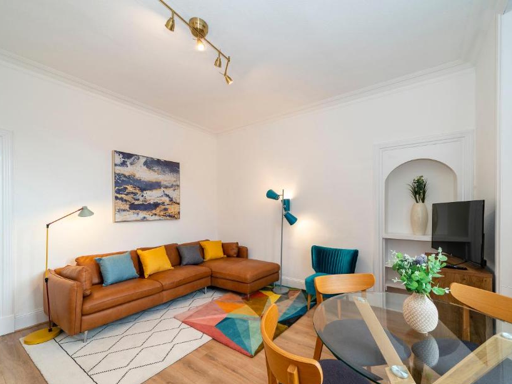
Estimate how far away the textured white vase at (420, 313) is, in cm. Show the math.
Endpoints: (421, 294), (421, 333)
Physical span ≈ 22.0 cm
Apparent span = 333 - 294 = 39 px
Focal length ≈ 230 px
Depth = focal length * physical span / apparent span = 230 * 22.0 / 39 = 129.7 cm
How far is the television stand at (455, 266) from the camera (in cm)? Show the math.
Endpoints: (444, 266), (467, 269)
Physical span ≈ 22.4 cm
Apparent span = sqrt((467 - 444)^2 + (269 - 266)^2) = 23 px
Depth = focal length * physical span / apparent span = 230 * 22.4 / 23 = 224.0 cm
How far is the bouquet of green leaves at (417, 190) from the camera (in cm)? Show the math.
Endpoints: (418, 175), (418, 203)
Physical span ≈ 37.8 cm
Apparent span = 203 - 175 = 28 px
Depth = focal length * physical span / apparent span = 230 * 37.8 / 28 = 310.5 cm
